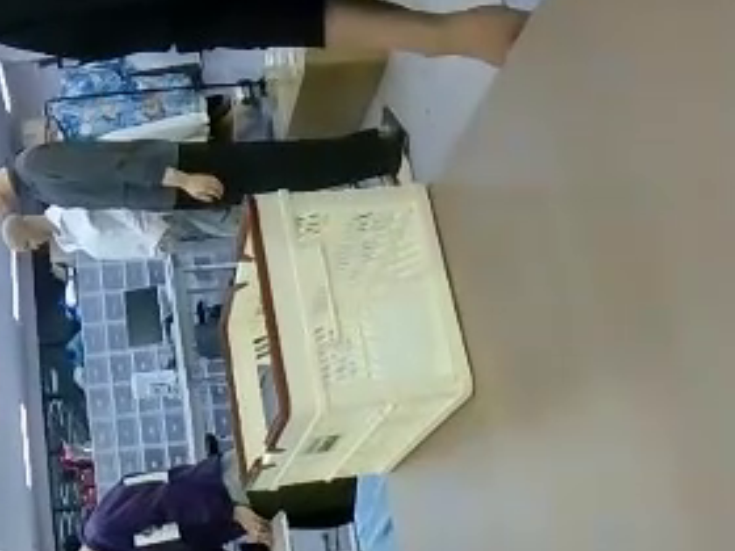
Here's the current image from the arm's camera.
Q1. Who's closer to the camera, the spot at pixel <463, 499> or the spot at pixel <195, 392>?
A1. the spot at pixel <463, 499>

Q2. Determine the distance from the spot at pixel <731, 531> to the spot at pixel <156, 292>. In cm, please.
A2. around 562.3 cm

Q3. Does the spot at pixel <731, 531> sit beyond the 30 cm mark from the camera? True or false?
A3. true

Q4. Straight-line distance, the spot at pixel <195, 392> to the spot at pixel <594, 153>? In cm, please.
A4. around 528.1 cm

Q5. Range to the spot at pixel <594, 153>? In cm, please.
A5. around 67.8 cm

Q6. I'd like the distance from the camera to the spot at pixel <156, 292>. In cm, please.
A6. around 593.7 cm

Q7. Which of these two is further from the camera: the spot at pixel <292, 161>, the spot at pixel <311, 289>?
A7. the spot at pixel <292, 161>

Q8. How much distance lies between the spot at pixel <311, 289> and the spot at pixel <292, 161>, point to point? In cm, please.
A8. around 246.3 cm

